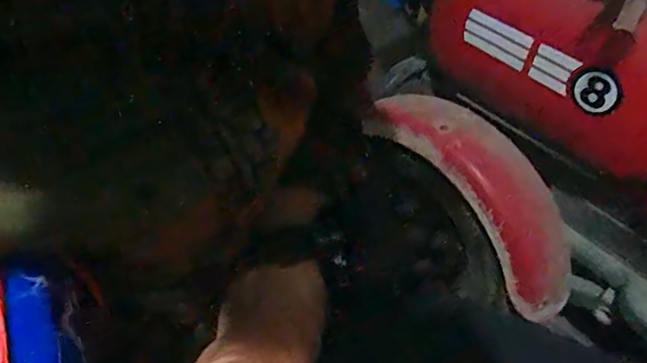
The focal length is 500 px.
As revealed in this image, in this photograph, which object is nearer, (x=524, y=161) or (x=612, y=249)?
(x=524, y=161)

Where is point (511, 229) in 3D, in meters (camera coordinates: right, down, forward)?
(0.219, 0.056, 0.587)

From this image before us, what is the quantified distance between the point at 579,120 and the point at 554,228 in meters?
0.13

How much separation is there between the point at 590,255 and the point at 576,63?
31.5 centimetres

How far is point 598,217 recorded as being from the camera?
721 mm

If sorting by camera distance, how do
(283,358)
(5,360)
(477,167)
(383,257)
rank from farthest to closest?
(383,257) > (477,167) > (283,358) > (5,360)

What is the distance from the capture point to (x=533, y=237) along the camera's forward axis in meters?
0.60

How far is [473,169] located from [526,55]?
152mm

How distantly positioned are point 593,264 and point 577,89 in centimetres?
29.7

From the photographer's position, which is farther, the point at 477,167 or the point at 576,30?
the point at 477,167

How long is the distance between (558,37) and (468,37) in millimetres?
123

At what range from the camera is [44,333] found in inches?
5.88

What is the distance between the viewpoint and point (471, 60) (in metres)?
0.74

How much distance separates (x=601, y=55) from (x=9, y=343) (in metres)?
0.58

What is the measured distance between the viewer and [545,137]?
2.224ft

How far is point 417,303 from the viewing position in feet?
2.48

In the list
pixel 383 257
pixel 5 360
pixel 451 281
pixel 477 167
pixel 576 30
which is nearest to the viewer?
pixel 5 360

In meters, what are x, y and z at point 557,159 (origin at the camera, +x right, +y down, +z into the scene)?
(0.316, -0.029, 0.681)

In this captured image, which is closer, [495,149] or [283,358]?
[283,358]

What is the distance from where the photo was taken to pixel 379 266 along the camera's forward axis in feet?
2.60

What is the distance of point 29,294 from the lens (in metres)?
0.15

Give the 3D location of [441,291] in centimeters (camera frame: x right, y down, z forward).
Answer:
(16.9, 15.8, 72.2)

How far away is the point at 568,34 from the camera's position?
559mm
